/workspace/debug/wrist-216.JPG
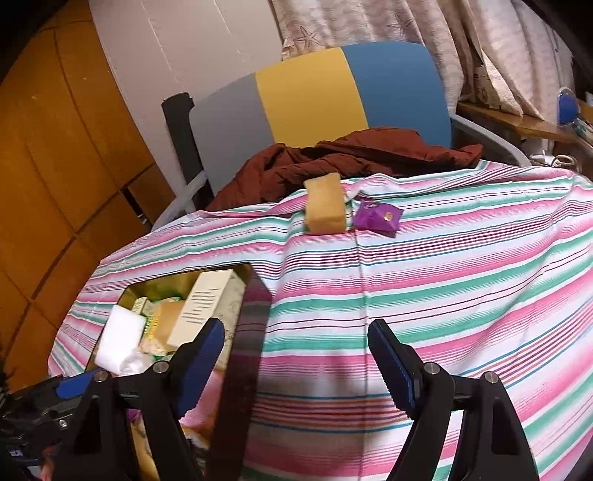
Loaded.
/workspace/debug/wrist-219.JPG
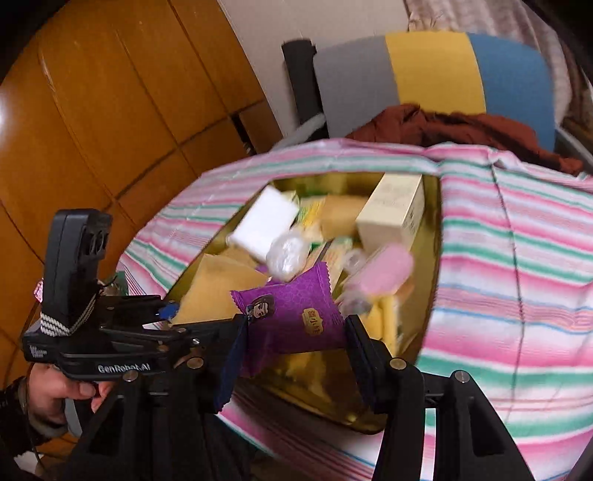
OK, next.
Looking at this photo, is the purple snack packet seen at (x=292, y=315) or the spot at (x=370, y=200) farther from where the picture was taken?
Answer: spot at (x=370, y=200)
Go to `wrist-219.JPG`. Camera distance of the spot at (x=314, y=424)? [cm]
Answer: 14.8
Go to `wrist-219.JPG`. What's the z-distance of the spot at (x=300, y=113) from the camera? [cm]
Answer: 105.4
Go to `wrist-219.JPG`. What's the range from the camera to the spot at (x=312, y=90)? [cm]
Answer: 92.5
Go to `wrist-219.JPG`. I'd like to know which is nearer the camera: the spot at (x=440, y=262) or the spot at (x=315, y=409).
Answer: spot at (x=315, y=409)
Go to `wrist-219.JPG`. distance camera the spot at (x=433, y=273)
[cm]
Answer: 19.9
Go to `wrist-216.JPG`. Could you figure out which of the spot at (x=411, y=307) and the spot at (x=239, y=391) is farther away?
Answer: spot at (x=411, y=307)
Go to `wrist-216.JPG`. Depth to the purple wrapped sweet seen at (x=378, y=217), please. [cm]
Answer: 27.0
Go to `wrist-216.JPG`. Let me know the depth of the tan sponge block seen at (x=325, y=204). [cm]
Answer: 29.0
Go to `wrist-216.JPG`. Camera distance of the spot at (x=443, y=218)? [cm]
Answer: 26.6
